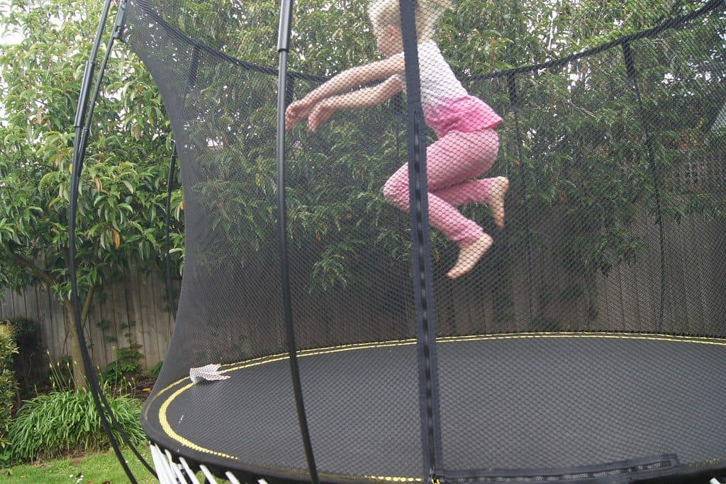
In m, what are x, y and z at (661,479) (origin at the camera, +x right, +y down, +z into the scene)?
(0.51, 0.41, 1.02)

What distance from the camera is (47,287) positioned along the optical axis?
3572 millimetres

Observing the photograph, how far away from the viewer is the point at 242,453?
1284mm

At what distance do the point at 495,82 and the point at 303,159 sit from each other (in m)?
0.53

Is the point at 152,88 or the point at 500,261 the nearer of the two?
the point at 500,261

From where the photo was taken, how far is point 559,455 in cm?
111

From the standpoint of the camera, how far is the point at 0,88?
3465mm

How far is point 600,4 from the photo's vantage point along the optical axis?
1.57 metres

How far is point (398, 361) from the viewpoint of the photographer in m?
1.53

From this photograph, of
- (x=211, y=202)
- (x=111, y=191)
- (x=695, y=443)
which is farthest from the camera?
(x=111, y=191)

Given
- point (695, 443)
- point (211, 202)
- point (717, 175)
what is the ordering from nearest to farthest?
point (695, 443) < point (717, 175) < point (211, 202)

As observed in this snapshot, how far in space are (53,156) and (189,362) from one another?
1487 mm

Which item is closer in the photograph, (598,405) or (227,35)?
(598,405)

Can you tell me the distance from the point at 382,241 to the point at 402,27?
491mm

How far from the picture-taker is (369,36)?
56.1 inches

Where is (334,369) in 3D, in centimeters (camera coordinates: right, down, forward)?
(-8, 37, 175)

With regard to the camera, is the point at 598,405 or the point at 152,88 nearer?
the point at 598,405

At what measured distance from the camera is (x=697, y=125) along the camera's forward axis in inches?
57.4

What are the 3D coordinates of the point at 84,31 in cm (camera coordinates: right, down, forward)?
(-156, -118, 334)

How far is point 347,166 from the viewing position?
149cm

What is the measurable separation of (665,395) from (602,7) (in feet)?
3.28

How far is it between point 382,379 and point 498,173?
571mm

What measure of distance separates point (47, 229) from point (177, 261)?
689 mm
